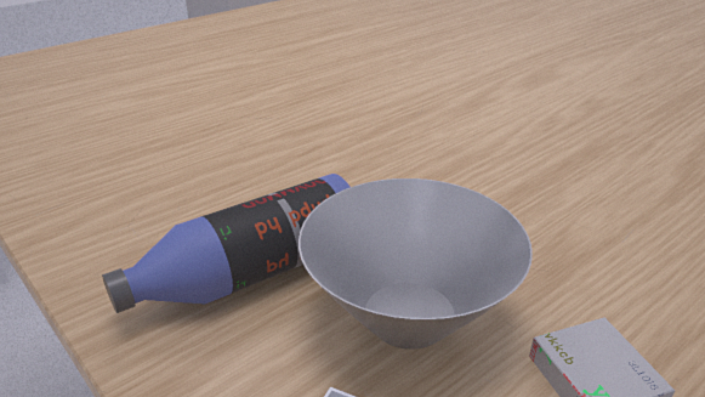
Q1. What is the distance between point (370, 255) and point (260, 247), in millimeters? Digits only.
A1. 86

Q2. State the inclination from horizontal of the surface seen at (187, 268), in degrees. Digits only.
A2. 60

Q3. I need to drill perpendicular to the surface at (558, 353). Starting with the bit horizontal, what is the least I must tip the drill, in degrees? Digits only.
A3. 89

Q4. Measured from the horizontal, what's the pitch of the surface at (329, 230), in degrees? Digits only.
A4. 58

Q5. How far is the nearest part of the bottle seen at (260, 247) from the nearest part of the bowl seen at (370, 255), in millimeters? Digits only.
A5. 23

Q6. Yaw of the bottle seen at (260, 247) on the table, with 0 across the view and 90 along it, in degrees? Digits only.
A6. 33

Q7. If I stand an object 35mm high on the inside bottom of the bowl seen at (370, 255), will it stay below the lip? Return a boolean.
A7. true

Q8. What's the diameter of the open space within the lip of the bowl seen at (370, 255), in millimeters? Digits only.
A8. 157

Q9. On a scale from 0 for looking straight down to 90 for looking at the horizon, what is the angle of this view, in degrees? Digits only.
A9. 57

